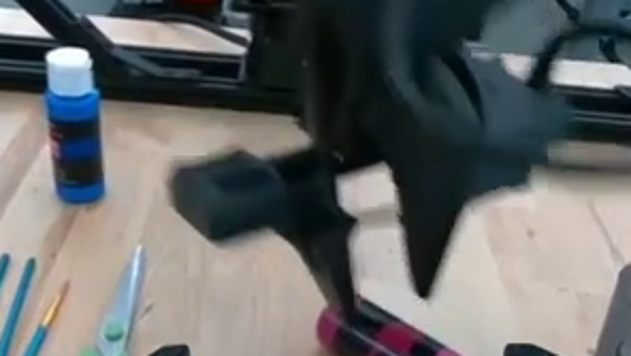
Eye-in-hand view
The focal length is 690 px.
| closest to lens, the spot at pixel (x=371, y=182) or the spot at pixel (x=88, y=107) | spot at pixel (x=88, y=107) |
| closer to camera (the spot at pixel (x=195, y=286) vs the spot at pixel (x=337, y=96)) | spot at pixel (x=337, y=96) |
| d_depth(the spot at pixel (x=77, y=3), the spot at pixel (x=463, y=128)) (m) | 2.68 |
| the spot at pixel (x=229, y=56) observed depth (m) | 0.64 |
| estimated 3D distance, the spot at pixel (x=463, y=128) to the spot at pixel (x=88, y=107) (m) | 0.28 |
